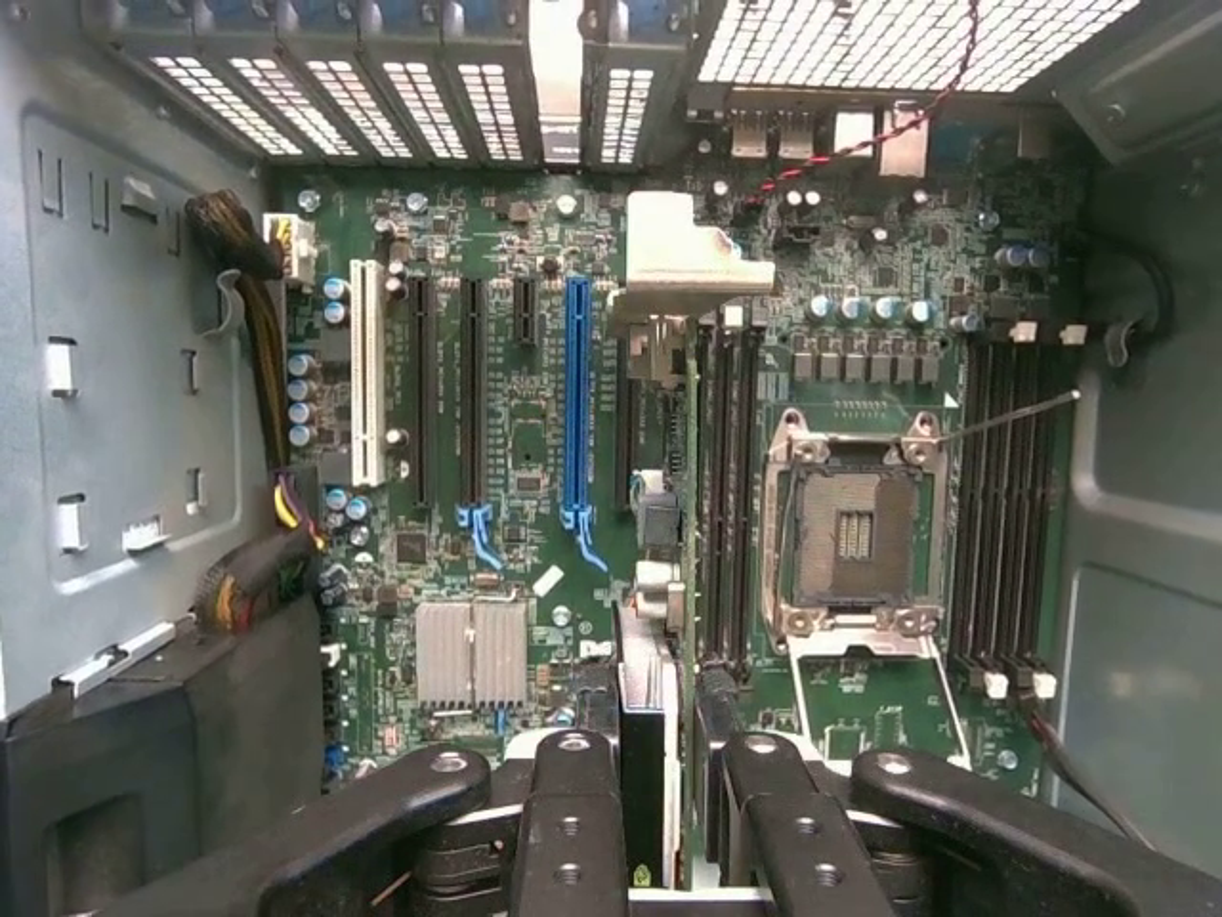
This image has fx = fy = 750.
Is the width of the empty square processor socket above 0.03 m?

Yes

